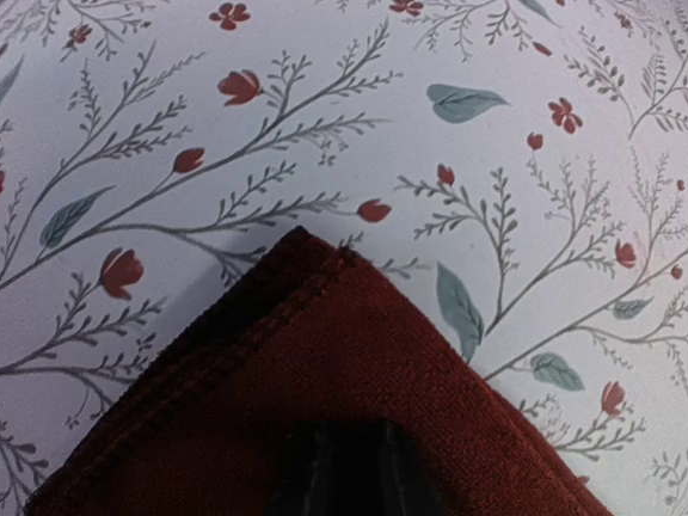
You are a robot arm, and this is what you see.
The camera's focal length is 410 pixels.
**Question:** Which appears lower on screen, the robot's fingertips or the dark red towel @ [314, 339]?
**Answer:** the robot's fingertips

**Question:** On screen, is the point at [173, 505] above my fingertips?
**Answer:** no

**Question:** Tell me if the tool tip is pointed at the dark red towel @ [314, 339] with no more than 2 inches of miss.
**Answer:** yes

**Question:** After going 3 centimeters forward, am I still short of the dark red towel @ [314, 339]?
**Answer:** no

